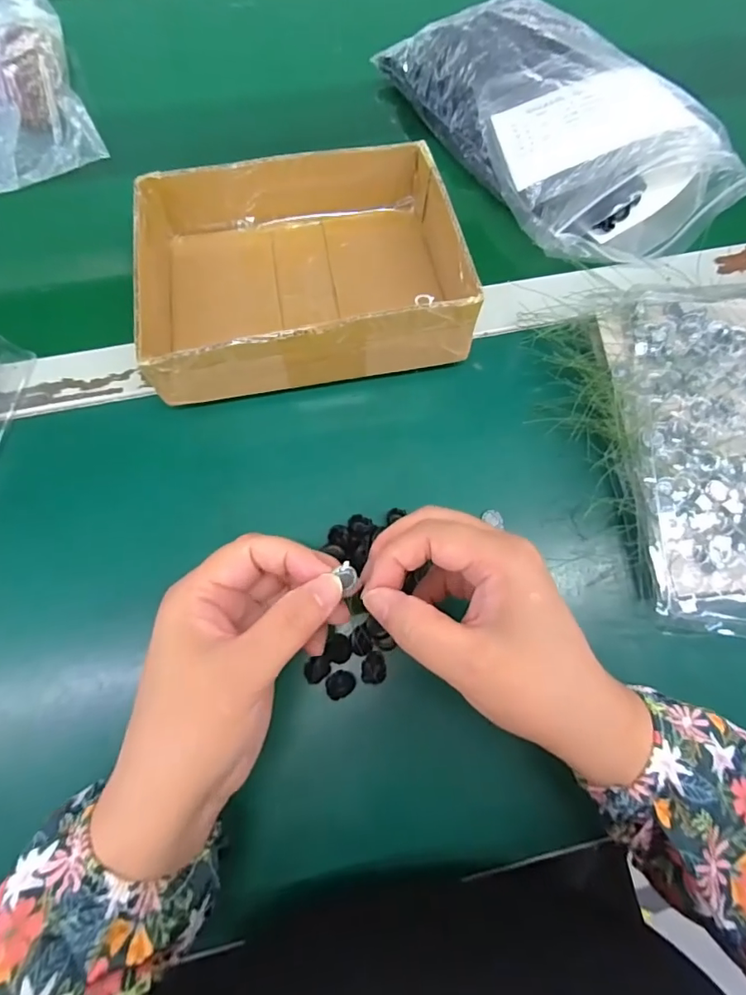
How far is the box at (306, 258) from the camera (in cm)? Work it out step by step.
Edge pixels: (133, 294), (468, 249)
Actual size ≈ 23.0 cm
Size in the image = √((468 - 133)² + (294 - 249)²) = 338 px
Focal length ≈ 500 px
Depth = focal length · actual size / size in the image = 500 · 23.0 / 338 = 34.0 cm
